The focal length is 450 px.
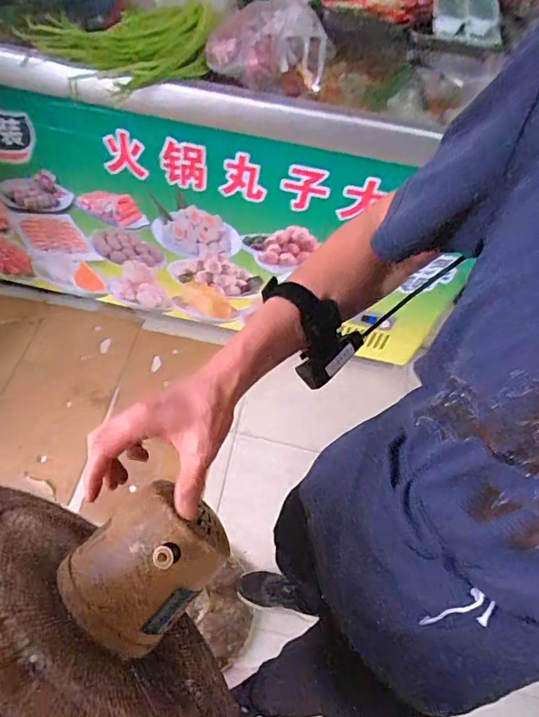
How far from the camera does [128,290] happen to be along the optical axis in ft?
5.164

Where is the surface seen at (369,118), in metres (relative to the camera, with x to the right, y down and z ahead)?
(0.210, -0.518, 1.131)

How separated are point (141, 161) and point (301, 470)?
1000mm

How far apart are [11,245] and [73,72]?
0.640 metres

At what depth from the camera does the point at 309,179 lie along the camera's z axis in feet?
4.011

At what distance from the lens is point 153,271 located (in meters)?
1.497

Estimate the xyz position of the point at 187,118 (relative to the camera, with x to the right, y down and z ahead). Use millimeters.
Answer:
(-205, -557, 1156)

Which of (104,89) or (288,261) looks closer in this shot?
(104,89)

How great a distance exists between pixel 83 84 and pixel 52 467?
3.289 ft

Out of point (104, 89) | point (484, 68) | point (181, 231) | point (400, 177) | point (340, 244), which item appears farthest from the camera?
point (484, 68)

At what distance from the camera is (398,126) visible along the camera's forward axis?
1.144 meters

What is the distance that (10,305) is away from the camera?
1588 millimetres

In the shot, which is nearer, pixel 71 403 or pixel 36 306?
pixel 71 403

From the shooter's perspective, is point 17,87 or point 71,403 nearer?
point 17,87

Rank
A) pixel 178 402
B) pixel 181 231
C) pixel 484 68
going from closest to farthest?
pixel 178 402, pixel 181 231, pixel 484 68

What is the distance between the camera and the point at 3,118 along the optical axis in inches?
47.08

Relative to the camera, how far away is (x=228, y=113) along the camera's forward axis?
1.123 meters

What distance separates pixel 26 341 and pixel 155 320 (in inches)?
18.28

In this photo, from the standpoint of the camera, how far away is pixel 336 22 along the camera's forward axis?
1.238m

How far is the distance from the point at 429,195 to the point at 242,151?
1.574 ft

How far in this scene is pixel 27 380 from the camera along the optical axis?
148.4 cm

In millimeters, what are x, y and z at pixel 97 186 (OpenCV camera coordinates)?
(-489, -469, 1303)

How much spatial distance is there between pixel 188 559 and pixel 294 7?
111.3cm
